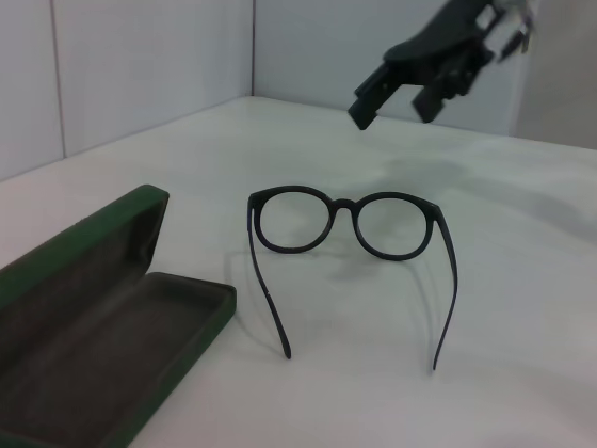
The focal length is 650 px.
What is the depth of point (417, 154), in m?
0.775
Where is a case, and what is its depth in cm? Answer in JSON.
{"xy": [94, 332], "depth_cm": 37.4}
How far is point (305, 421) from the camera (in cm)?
33.1
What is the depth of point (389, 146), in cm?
79.6
